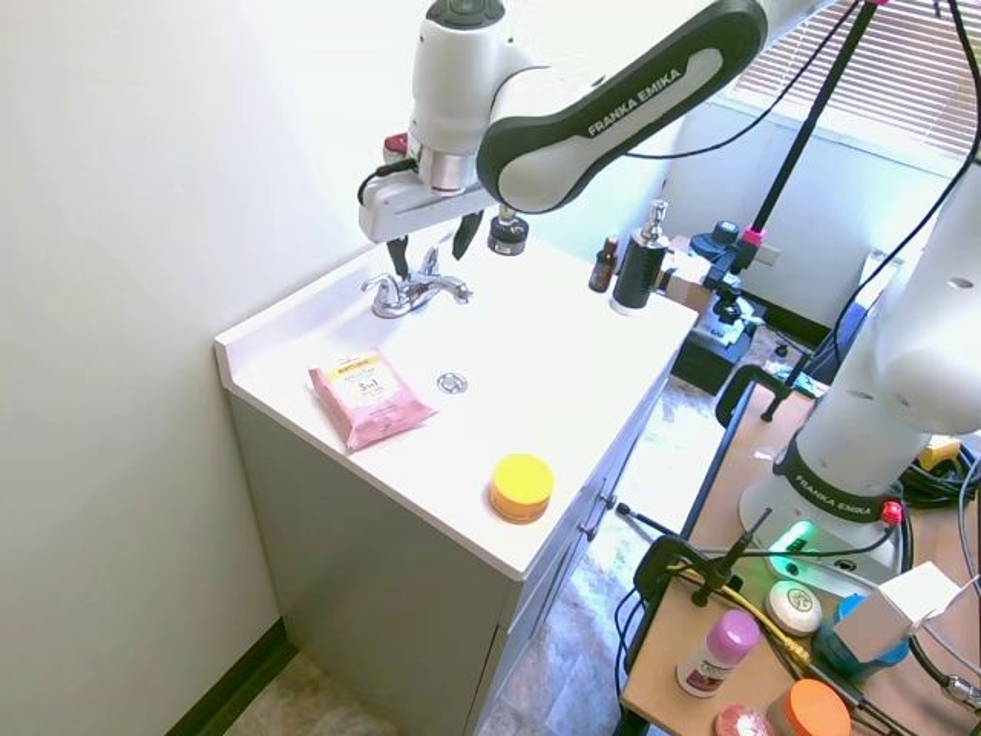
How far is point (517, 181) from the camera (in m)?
0.54
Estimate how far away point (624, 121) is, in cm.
50.3
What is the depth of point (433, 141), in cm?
62.2
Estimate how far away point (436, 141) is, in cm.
62.1
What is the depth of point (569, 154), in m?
0.52
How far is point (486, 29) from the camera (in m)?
0.54
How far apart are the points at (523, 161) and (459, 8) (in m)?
0.16
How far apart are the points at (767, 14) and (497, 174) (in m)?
0.24
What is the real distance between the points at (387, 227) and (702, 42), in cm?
37.7
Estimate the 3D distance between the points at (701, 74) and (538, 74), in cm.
16.0
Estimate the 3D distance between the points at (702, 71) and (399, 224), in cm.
36.2
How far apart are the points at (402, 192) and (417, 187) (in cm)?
1.9
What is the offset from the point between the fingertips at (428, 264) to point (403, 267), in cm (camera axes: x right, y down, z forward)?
-2.7, 1.2, -4.7
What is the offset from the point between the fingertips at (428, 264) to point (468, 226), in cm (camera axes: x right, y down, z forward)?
5.6, -4.3, -4.2
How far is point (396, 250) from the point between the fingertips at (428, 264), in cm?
8.4
